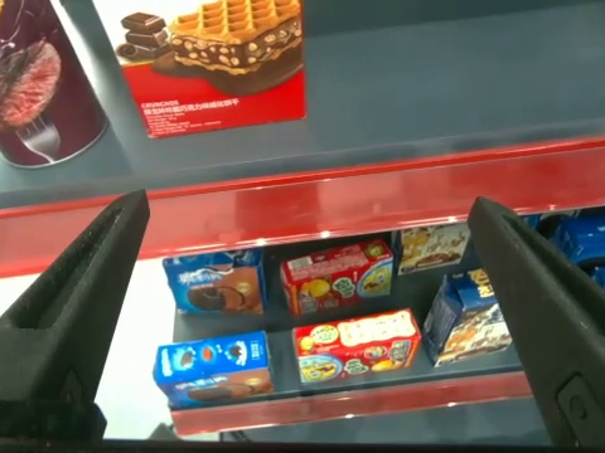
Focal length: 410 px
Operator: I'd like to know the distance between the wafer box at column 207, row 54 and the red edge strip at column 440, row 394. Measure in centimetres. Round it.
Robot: 47 cm
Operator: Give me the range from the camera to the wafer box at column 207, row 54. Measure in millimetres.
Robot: 195 mm
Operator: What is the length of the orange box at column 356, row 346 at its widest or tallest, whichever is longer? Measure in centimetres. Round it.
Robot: 14 cm
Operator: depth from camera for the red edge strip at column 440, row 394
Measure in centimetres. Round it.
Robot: 50 cm
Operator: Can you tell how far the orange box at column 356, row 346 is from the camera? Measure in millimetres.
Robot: 450 mm
